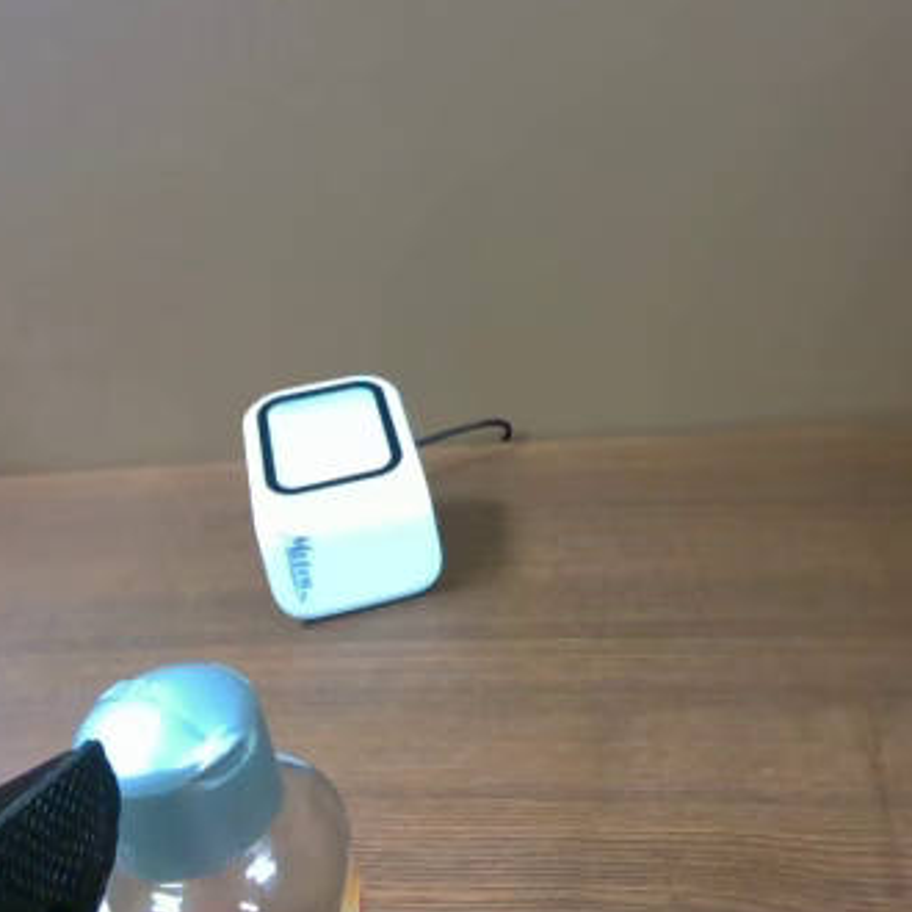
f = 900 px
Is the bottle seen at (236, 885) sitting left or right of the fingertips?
left
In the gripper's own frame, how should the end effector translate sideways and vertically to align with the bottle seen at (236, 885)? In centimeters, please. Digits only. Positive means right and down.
-5.5, 5.9
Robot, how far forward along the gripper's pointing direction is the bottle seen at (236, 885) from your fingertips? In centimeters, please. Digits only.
3.9
